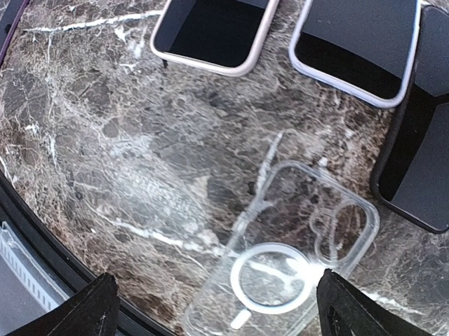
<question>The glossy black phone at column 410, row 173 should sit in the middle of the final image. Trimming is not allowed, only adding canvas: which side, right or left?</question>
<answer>right</answer>
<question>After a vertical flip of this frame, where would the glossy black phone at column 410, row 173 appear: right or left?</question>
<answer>right</answer>
